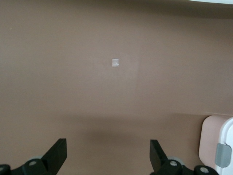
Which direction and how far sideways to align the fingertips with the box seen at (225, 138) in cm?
right by 31.4
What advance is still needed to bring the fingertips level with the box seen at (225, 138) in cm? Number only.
22.2
